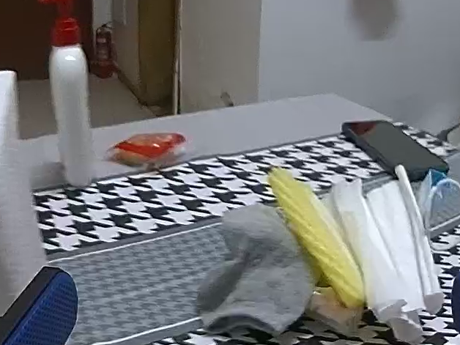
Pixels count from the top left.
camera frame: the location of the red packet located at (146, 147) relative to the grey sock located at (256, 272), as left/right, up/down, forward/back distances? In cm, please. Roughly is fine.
13 left, 8 up, 22 forward
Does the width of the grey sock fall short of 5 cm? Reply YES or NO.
NO
